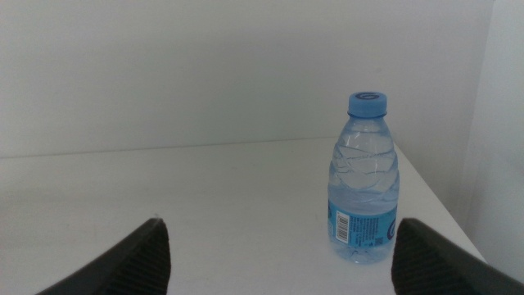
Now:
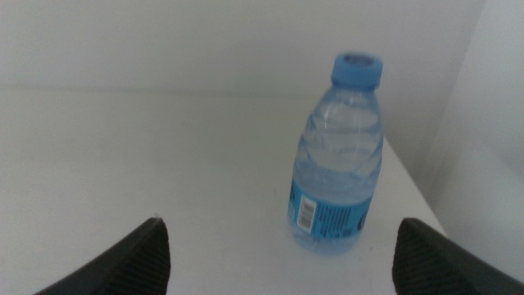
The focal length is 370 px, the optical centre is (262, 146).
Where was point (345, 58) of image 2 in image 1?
[357, 95]
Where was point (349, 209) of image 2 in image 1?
[376, 219]
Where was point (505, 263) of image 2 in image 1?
out of view
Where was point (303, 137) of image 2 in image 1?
[332, 163]
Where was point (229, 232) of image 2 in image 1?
[279, 251]
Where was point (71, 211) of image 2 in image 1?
hidden
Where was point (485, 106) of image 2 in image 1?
[503, 130]
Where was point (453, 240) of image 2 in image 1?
[497, 261]
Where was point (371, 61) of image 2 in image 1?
[377, 96]
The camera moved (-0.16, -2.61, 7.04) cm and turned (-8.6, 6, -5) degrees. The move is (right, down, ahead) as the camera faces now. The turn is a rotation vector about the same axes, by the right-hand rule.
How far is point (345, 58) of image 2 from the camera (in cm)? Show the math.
Same point in image 1: (357, 95)
Lens distortion: small
Corrected for the turn = (357, 95) rotated by (8.6, -6, 5) degrees = (325, 46)
Disparity in x = 325 - 345 = -20 px
Pixels from centre = 325 - 262 = 63 px
Depth = (focal length · move right - pixels from centre · move ahead) / disparity = (370 · (-0.16) - 63 · 7.04) / (-20) = (-59.2 - 443.52) / (-20) = -502.72 / (-20) = 25.1 cm
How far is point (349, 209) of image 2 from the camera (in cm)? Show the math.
Same point in image 1: (376, 219)
Lens distortion: small
Corrected for the turn = (376, 219) rotated by (8.6, -6, 5) degrees = (329, 169)
Disparity in y = 169 - 209 = -40 px
Pixels from centre = 169 - 146 = 23 px
Depth = (focal length · move down - pixels from centre · move ahead) / disparity = (370 · (-2.61) - 23 · 7.04) / (-40) = (-965.7 - 161.92) / (-40) = -1127.62 / (-40) = 28.2 cm
